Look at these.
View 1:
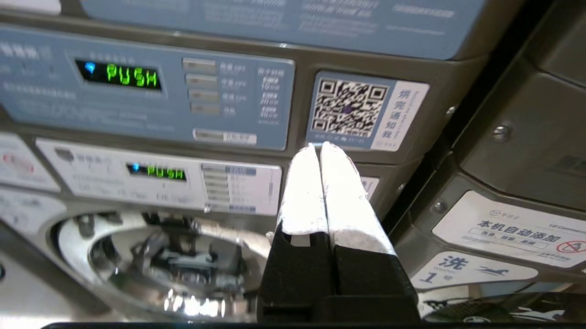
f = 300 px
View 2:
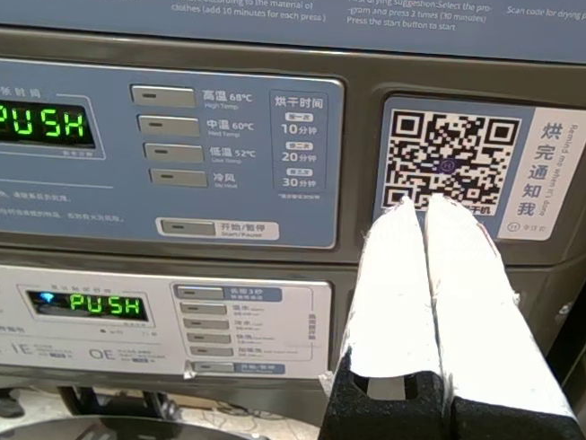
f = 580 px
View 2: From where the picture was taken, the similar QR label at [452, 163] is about 28.6 cm away.
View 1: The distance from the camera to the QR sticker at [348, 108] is 28.2 cm.
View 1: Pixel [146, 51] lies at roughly 23.7 cm from the camera.
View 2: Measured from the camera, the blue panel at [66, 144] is 29.2 cm away.
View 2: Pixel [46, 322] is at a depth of 39.5 cm.
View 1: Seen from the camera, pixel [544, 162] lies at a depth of 28.8 cm.
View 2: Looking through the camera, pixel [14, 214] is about 32.8 cm away.
